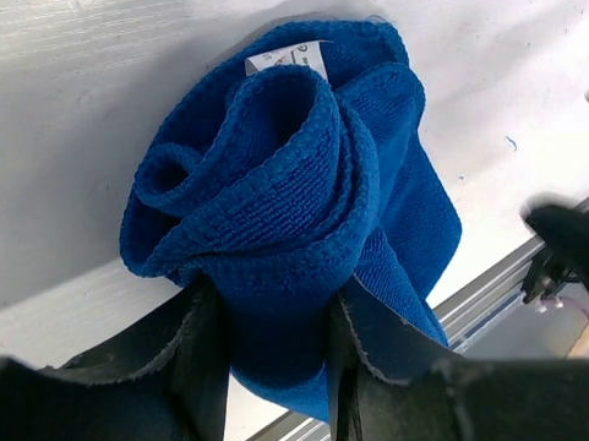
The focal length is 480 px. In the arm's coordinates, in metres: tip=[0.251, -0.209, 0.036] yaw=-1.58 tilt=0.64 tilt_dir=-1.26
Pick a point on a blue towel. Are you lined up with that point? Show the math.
Blue towel: pixel (284, 183)
Where the gripper would land if it went straight down: (236, 203)
Offset right in the picture ≈ -0.013 m (measured in the arm's xy plane; from this camera angle, the point appears right of the landing spot)
Offset up in the picture ≈ 0.049 m
Picture right, in the arm's axes = (cos(yaw), sin(yaw)) = (cos(-1.58), sin(-1.58)) = (-0.009, -1.000)
Picture up, in the arm's axes = (-sin(yaw), cos(yaw)) = (1.000, -0.009)
Move = offset right × picture right + offset up × picture up = -0.013 × (-0.009, -1.000) + 0.049 × (1.000, -0.009) = (0.049, 0.013) m
New position = tip + move = (0.251, -0.209) + (0.049, 0.013) = (0.300, -0.196) m
Length of the move = √(0.049² + 0.013²) = 0.051 m
Lined up (within 0.02 m)? 0.051 ≥ 0.02, so no
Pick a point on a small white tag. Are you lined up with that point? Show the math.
Small white tag: pixel (304, 54)
Where the gripper would land if it went straight down: (236, 203)
Offset right in the picture ≈ 0.021 m
Offset up in the picture ≈ 0.054 m
Picture right, in the arm's axes = (cos(yaw), sin(yaw)) = (cos(-1.58), sin(-1.58)) = (-0.009, -1.000)
Picture up, in the arm's axes = (-sin(yaw), cos(yaw)) = (1.000, -0.009)
Move = offset right × picture right + offset up × picture up = 0.021 × (-0.009, -1.000) + 0.054 × (1.000, -0.009) = (0.054, -0.021) m
New position = tip + move = (0.251, -0.209) + (0.054, -0.021) = (0.305, -0.230) m
Length of the move = √(0.054² + (-0.021)²) = 0.058 m
Lined up (within 0.02 m)? 0.058 ≥ 0.02, so no
